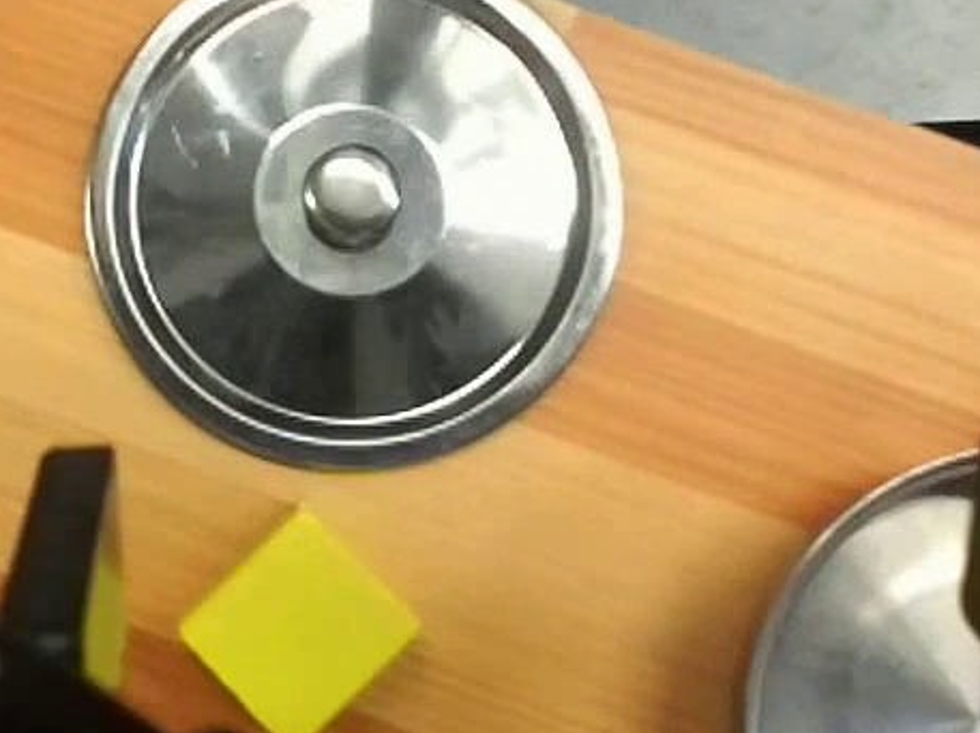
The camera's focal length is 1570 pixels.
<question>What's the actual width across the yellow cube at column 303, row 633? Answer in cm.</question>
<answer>3.4 cm</answer>
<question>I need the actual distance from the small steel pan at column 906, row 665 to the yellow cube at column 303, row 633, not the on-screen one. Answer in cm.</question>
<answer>12.1 cm</answer>
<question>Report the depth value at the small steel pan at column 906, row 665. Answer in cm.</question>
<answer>31.1 cm</answer>
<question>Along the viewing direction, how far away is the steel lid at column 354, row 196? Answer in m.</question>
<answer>0.310 m</answer>
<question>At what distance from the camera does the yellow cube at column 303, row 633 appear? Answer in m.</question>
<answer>0.290 m</answer>
